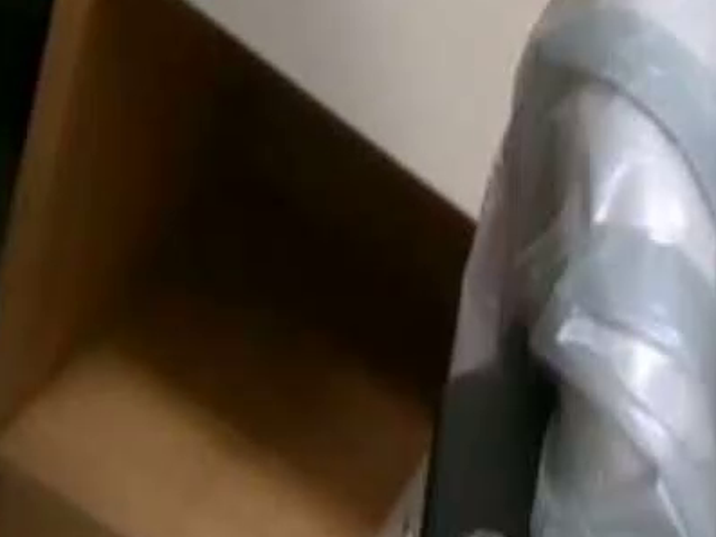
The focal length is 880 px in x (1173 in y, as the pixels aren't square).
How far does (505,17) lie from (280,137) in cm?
38.5

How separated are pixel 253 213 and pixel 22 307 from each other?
0.25m

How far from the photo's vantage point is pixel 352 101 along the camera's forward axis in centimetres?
33.2

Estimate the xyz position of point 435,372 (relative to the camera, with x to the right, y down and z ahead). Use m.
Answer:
(0.057, 0.056, 0.629)

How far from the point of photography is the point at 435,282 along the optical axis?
67.6 cm

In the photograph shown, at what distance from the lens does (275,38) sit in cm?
33.3

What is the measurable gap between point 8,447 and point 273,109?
0.910ft

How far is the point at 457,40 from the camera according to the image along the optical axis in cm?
31.1

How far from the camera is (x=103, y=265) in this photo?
494 mm

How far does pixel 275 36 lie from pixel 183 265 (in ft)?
0.90

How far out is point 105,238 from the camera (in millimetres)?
483

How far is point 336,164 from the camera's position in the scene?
66.5 cm

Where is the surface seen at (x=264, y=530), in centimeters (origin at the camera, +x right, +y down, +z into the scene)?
(-4.9, 10.6, 48.3)

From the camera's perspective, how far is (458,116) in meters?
0.32

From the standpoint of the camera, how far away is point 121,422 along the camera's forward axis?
49.2 centimetres

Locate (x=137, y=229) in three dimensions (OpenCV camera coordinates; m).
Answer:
(-0.122, -0.016, 0.528)
